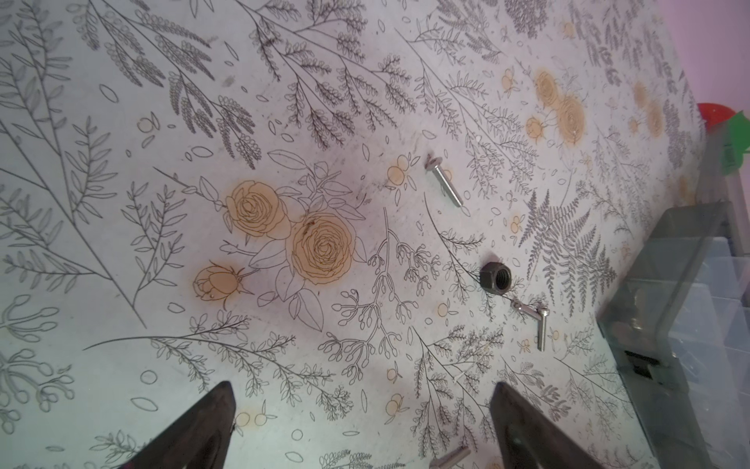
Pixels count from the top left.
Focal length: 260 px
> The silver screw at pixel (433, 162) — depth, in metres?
Roughly 0.181 metres
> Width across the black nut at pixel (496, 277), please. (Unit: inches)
Roughly 1.0 inches
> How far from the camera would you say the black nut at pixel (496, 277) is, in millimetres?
Roughly 203 millimetres
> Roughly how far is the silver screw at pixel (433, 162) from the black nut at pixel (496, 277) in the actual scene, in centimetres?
Roughly 9.7 centimetres
